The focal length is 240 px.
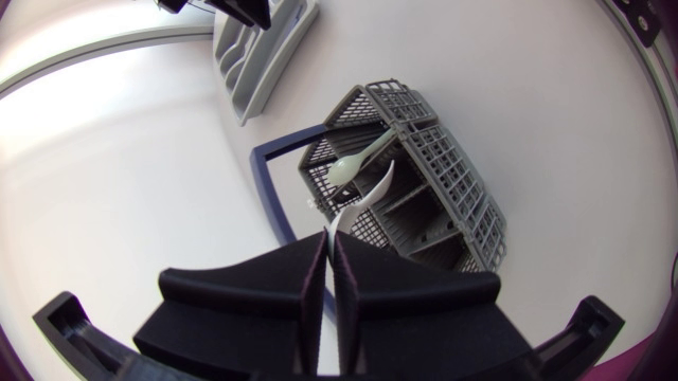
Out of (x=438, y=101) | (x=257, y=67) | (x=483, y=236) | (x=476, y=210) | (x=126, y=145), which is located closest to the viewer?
(x=483, y=236)

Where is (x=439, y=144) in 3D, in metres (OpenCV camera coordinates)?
(0.107, -0.028, 0.215)

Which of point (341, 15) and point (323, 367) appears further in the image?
point (323, 367)

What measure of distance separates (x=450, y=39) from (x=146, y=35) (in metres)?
0.923

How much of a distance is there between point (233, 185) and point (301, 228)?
0.315 meters

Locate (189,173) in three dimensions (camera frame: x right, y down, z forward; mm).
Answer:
(-460, 1, 695)

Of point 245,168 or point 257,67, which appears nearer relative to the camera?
point 257,67

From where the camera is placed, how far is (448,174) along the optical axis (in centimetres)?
19.5

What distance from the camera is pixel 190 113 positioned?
80.0cm

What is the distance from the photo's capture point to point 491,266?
0.167 meters

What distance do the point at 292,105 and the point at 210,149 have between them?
45.7 centimetres

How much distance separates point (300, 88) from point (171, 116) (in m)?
0.620

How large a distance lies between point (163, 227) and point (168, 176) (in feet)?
0.562

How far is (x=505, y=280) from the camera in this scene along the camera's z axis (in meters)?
0.241

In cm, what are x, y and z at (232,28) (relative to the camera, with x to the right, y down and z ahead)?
(-26.9, -40.4, 54.2)

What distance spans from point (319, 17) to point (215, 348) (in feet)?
1.481

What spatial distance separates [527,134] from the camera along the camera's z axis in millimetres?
195

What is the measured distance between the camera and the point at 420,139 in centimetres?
20.1

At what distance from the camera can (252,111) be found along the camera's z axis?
0.538 metres

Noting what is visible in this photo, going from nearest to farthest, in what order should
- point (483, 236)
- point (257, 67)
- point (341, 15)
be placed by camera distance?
point (483, 236) < point (341, 15) < point (257, 67)

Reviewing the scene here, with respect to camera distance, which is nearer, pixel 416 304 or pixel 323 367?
pixel 416 304

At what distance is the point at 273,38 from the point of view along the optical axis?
0.443 metres

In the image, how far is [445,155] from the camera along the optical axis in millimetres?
211
